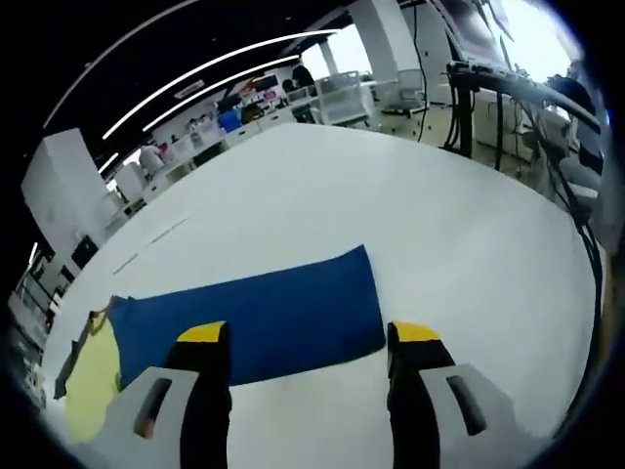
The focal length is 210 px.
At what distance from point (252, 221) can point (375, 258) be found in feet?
0.58

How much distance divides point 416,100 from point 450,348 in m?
2.94

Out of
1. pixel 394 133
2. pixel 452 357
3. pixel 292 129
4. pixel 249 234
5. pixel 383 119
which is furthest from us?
pixel 383 119

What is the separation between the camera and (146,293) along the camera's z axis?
237mm

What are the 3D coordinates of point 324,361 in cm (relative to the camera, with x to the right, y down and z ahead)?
(1.0, 7.9, 11.2)

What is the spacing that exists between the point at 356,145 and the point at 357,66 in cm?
561.2

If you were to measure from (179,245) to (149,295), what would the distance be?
0.348 ft

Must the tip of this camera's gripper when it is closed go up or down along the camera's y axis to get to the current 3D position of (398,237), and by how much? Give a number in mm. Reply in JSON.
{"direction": "up", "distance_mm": 53}

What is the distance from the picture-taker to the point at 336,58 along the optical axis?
14.106 feet

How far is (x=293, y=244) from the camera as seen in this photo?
0.21m

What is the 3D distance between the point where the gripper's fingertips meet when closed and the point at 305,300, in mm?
29

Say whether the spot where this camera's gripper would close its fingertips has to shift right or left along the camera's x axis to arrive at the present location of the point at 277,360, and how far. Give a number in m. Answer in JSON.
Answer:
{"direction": "left", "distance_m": 0.032}

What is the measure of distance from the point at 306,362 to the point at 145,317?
0.23 meters

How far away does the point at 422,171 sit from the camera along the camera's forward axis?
230 mm

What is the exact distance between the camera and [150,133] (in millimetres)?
4546

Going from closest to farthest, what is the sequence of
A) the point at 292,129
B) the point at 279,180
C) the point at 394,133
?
the point at 279,180, the point at 292,129, the point at 394,133

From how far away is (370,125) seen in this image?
203.3 centimetres

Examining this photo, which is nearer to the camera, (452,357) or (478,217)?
(452,357)

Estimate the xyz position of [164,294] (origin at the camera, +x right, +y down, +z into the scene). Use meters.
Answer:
(-0.191, 0.079, 0.218)

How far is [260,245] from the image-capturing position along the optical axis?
0.23m

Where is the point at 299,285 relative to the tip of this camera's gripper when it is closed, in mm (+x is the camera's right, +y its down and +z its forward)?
(-19, -14, 38)

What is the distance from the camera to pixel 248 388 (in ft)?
0.36

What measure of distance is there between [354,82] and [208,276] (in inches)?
85.55

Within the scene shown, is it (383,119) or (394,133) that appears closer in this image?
(394,133)

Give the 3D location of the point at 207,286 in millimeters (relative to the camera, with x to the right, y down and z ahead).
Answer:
(-111, 57, 203)

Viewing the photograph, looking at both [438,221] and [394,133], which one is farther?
[394,133]

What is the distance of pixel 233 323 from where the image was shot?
0.15m
